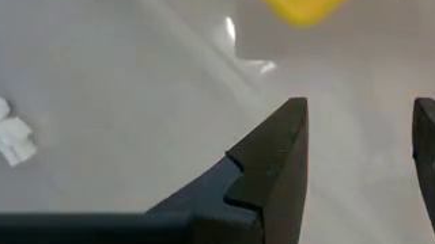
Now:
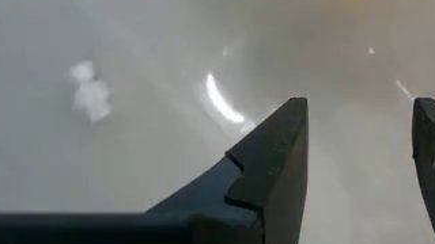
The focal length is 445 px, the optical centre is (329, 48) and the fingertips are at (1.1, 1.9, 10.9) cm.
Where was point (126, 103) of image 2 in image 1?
[54, 140]
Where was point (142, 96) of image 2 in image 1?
[68, 133]
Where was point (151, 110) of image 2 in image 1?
[82, 149]
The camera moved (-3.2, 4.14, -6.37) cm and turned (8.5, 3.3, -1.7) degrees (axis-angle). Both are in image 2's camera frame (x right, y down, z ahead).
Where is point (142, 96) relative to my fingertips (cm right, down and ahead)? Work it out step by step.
Match in image 1: (68, 133)
Lens distortion: small
Corrected for the turn = (68, 133) rotated by (-8.5, -3.3, 1.7) degrees = (17, 200)
Parallax in x = 17 − 142 = -125 px
Pixels from centre = 17 − 329 = -312 px
Depth = (focal length × move right − pixels from centre × move ahead) ÷ parallax = (445 × (-3.2) − (-312) × (-6.37)) ÷ (-125) = (-1424 − 1987.44) ÷ (-125) = -3411.44 ÷ (-125) = 27.3 cm
Right of the camera = (x − centre x) × depth ÷ focal length = (142 − 329) × 27.3 ÷ 445 = -11.5 cm
Down from the camera = (y − centre y) × depth ÷ focal length = (96 − 48) × 27.3 ÷ 445 = 2.9 cm
Offset = (right, down, depth) − fingertips = (-11.5, 2.9, 27.3) − (1.1, 1.9, 10.9) = (-12.6, 1.0, 16.4) cm
Between the fingers? no
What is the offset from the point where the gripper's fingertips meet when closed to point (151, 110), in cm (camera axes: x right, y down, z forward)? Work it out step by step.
Match in image 1: (82, 149)
Lens distortion: small
Corrected for the turn = (82, 149) rotated by (-8.5, -3.3, 1.7) degrees = (30, 218)
Parallax in x = 30 − 151 = -121 px
Pixels from centre = 30 − 329 = -299 px
Depth = (focal length × move right − pixels from centre × move ahead) ÷ parallax = (445 × (-3.2) − (-299) × (-6.37)) ÷ (-121) = (-1424 − 1904.63) ÷ (-121) = -3328.63 ÷ (-121) = 27.5 cm
Right of the camera = (x − centre x) × depth ÷ focal length = (151 − 329) × 27.5 ÷ 445 = -11.0 cm
Down from the camera = (y − centre y) × depth ÷ focal length = (110 − 48) × 27.5 ÷ 445 = 3.8 cm
Offset = (right, down, depth) − fingertips = (-11.0, 3.8, 27.5) − (1.1, 1.9, 10.9) = (-12.1, 1.9, 16.6) cm
Between the fingers? no
